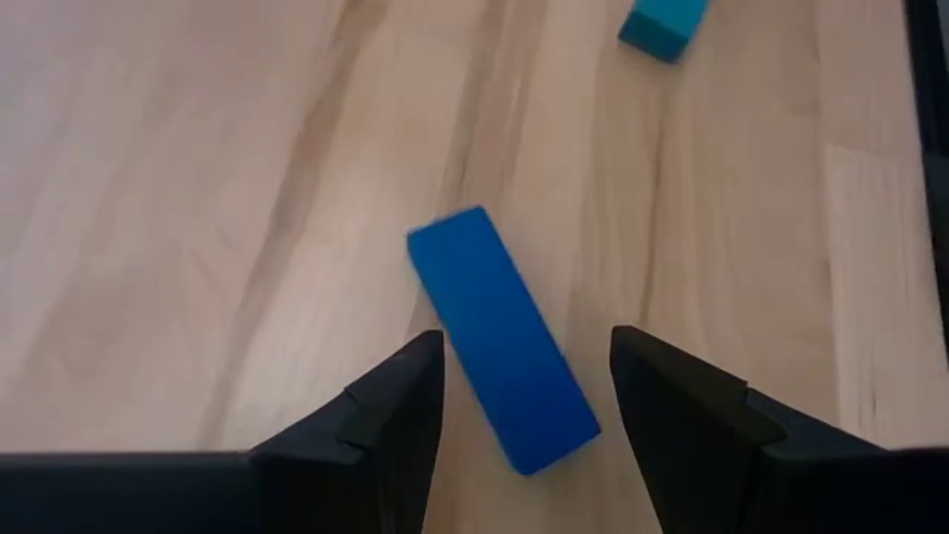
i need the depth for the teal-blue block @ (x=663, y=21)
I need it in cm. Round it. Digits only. 17
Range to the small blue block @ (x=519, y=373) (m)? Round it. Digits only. 0.13
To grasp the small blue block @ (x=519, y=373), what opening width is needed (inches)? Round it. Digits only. 1
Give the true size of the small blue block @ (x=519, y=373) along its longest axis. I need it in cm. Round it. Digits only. 7
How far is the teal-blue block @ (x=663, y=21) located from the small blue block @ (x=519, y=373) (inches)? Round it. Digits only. 5
